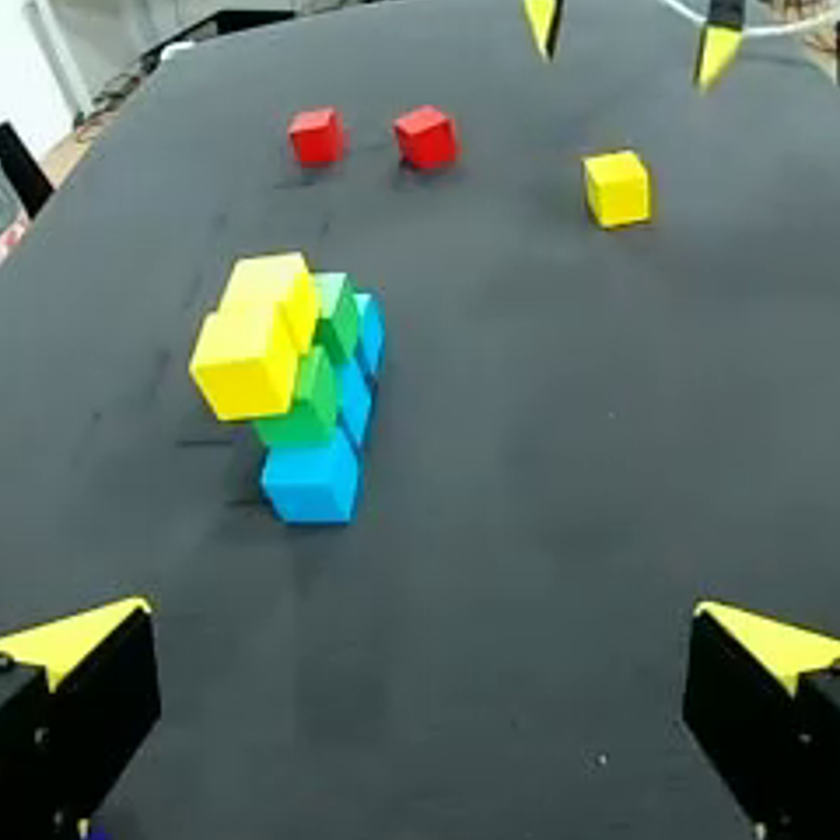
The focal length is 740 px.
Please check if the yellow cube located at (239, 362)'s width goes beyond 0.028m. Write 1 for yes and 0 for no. 1
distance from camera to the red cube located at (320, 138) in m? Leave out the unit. 0.524
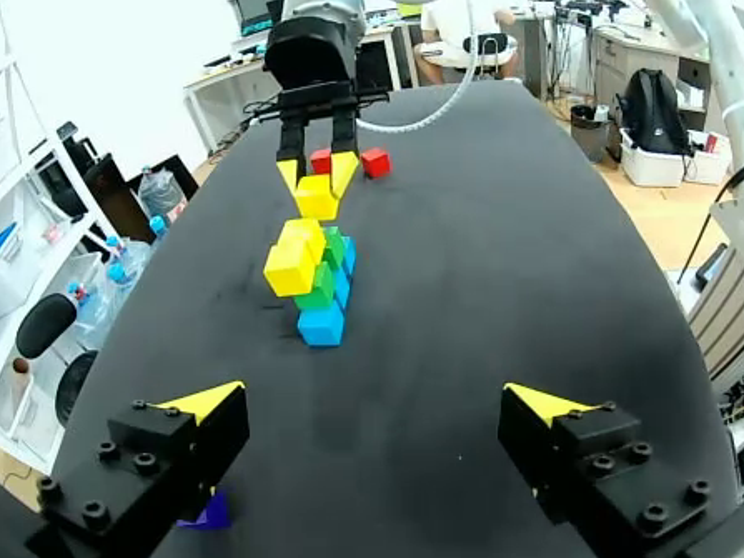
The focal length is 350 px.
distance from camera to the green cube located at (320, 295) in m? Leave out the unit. 0.290
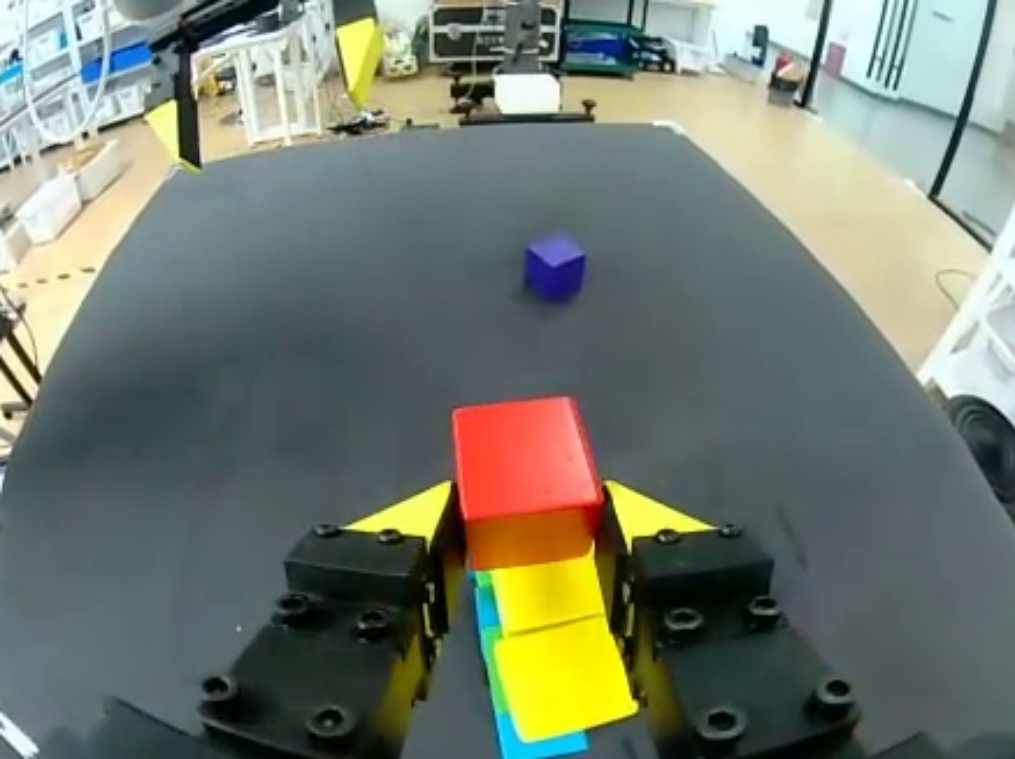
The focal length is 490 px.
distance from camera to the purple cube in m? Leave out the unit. 0.326
